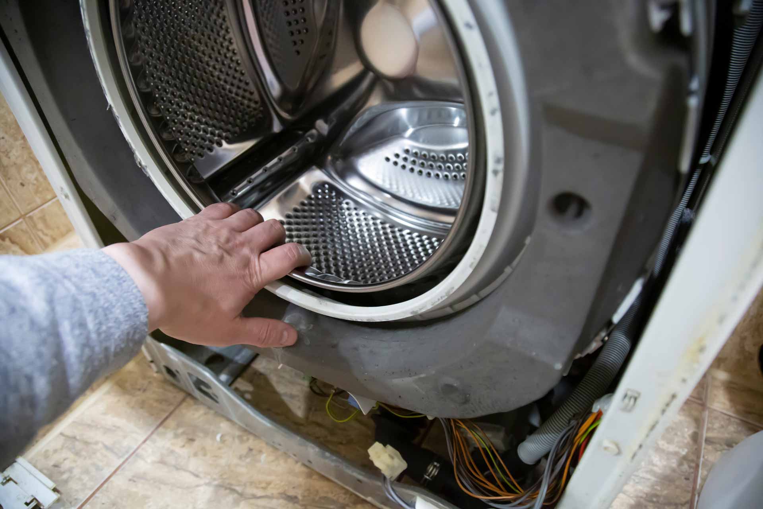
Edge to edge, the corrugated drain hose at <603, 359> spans 3 centimetres.
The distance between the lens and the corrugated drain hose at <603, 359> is 72 centimetres.
